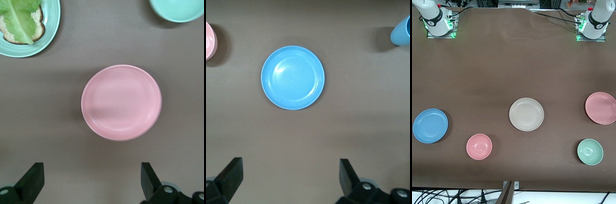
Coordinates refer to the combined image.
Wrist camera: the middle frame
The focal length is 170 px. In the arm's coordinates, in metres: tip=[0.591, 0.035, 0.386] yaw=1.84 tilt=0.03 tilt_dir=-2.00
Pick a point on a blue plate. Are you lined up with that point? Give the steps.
Blue plate: pixel (293, 77)
Spot straight below the gripper: (301, 109)
Offset right in the picture ≈ -0.026 m
Offset up in the picture ≈ 0.104 m
Picture right, in the arm's axes = (cos(yaw), sin(yaw)) = (cos(1.84), sin(1.84)) = (-0.266, 0.964)
Picture up, in the arm's axes = (-sin(yaw), cos(yaw)) = (-0.964, -0.266)
Move = offset right × picture right + offset up × picture up = -0.026 × (-0.266, 0.964) + 0.104 × (-0.964, -0.266) = (-0.093, -0.053) m
Target = tip + move = (0.591, 0.035) + (-0.093, -0.053) = (0.498, -0.018) m
Distance to move = √((-0.093)² + (-0.053)²) = 0.107 m
Lined up (within 0.02 m)? 0.107 ≥ 0.02, so no
